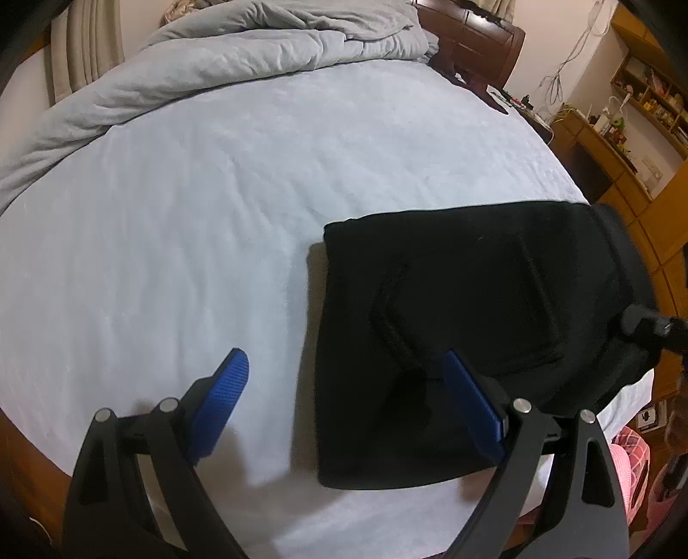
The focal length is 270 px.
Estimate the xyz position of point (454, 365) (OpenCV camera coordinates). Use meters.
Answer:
(0.045, 0.033, 0.099)

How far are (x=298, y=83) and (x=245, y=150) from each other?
342 mm

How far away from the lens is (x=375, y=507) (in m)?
0.157

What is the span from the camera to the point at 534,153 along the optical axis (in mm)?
684

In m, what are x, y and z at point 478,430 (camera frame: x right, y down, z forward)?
(0.045, 0.049, 0.072)

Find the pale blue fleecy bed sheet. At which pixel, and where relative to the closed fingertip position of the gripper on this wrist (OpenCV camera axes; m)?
(171, 224), offset (-0.181, -0.098, 0.100)

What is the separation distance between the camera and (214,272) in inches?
8.69

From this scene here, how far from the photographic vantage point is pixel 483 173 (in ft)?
1.514

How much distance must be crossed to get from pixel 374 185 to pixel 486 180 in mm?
274

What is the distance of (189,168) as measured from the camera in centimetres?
27.7

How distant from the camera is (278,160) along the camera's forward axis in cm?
32.3

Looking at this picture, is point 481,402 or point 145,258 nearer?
point 481,402

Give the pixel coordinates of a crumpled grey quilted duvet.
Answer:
[241, 59]

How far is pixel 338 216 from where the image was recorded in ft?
0.966

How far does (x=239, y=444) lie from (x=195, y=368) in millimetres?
68

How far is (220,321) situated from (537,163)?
3.097 feet

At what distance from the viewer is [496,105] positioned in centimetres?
85.6

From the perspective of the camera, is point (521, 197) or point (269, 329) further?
point (521, 197)

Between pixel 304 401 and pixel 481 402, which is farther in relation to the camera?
pixel 304 401
